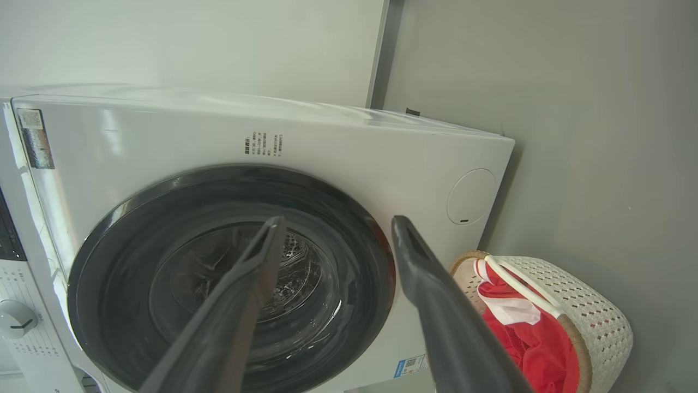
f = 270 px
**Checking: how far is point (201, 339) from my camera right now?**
Approximately 62 millimeters.

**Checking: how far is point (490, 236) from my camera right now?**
Approximately 564 millimeters.

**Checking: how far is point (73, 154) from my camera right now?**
Approximately 309 millimeters.

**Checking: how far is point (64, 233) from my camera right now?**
Approximately 339 millimeters.

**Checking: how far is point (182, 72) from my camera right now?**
Approximately 788 millimeters.

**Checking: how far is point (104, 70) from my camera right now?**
Approximately 731 millimeters.

